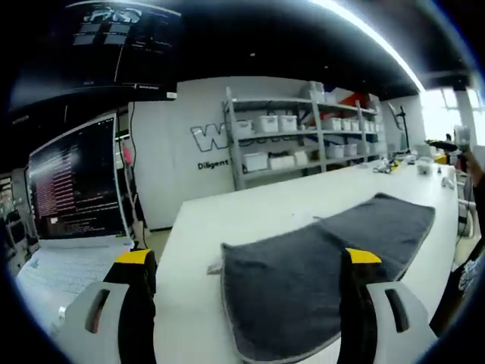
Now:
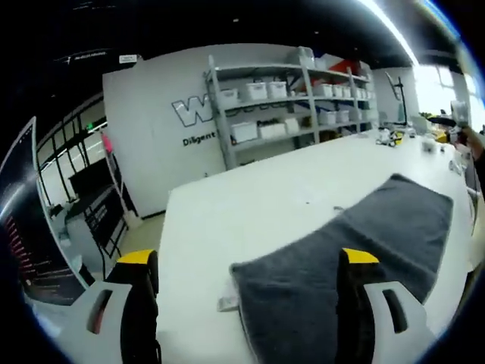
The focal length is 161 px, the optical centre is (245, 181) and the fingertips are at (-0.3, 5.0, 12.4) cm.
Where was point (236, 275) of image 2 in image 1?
[225, 250]
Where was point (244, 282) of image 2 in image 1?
[230, 257]
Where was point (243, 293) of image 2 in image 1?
[227, 263]
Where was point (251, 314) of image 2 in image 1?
[229, 275]
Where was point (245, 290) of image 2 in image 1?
[229, 262]
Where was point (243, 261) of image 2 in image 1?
[233, 246]
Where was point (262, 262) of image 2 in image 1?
[246, 247]
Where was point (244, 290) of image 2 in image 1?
[228, 261]
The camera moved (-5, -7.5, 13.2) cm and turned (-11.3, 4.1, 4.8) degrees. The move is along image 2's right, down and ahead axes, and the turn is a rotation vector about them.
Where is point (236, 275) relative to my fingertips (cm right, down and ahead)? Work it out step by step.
Same point in image 1: (225, 250)
Lens distortion: too large to triangulate
Estimated depth: about 28.0 cm
Right of the camera: about -1.7 cm
Down from the camera: about 18.5 cm
From the fingertips = (right, down, depth) - fingertips = (-1.7, 18.5, 28.0) - (-0.3, 5.0, 12.4) = (-1.4, 13.5, 15.6) cm
Between the fingers? no
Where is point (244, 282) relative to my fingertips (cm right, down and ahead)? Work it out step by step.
Same point in image 1: (230, 257)
Lens distortion: too large to triangulate
Estimated depth: about 26.1 cm
Right of the camera: about -0.2 cm
Down from the camera: about 19.0 cm
From the fingertips = (right, down, depth) - fingertips = (-0.2, 19.0, 26.1) - (-0.3, 5.0, 12.4) = (0.1, 14.0, 13.7) cm
Between the fingers? no
